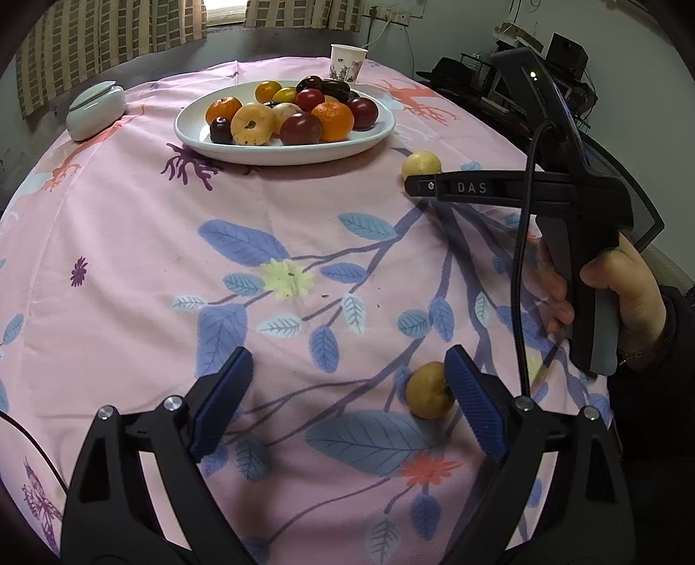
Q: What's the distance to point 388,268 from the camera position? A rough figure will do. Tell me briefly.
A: Maybe 18 cm.
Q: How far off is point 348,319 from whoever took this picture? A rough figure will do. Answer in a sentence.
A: It's roughly 15 cm from the lens.
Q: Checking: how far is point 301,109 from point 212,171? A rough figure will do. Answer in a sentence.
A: I get 12 cm.
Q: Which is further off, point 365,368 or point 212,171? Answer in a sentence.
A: It's point 212,171.
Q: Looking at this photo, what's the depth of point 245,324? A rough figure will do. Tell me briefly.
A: Close to 14 cm.
